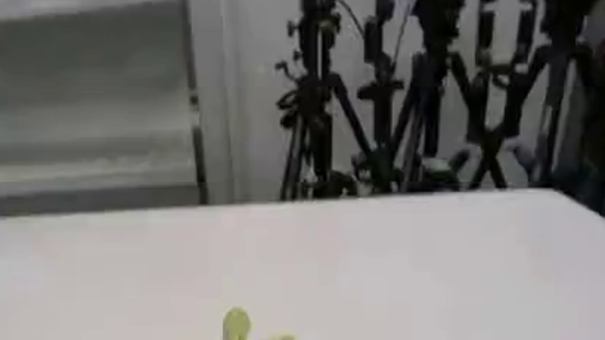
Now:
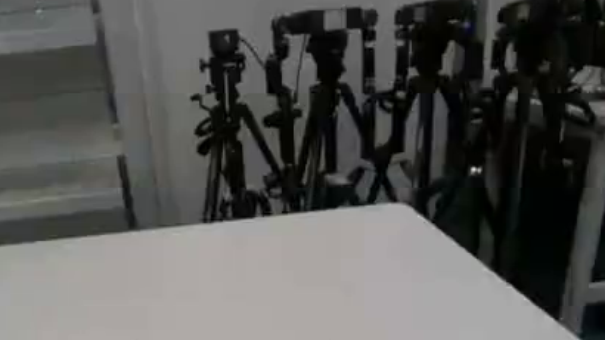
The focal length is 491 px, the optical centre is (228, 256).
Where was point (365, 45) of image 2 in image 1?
[483, 7]
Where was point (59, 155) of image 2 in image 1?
[132, 126]
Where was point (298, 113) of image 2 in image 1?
[399, 84]
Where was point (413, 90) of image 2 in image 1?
[540, 62]
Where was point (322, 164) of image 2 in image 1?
[421, 146]
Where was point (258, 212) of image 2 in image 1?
[344, 196]
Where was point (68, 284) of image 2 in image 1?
[127, 265]
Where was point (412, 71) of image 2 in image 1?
[540, 39]
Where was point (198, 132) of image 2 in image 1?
[281, 105]
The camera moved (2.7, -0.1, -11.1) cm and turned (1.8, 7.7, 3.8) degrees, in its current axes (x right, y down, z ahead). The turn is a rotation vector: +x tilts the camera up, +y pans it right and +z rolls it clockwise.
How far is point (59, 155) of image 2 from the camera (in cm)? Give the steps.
Same point in image 1: (132, 126)
Lens distortion: small
Without the rotation = (132, 126) rotated by (-1.8, -7.7, -3.8) degrees = (54, 147)
Parallax in y = 147 - 155 = -8 px, too small to triangulate
Estimated depth ≈ 148.9 cm
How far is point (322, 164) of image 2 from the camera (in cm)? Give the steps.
Same point in image 1: (421, 146)
Lens distortion: small
Without the rotation = (421, 146) rotated by (-1.8, -7.7, -3.8) degrees = (341, 156)
Parallax in x = 341 - 322 = 19 px
Pixels from centre = 341 - 228 = 113 px
Depth = (focal length × move right - pixels from centre × move ahead) / parallax = (491 × 2.7 - 113 × (-11.1)) / 19 = (1325.7 - (-1254.3)) / 19 = 2580 / 19 = 135.8 cm
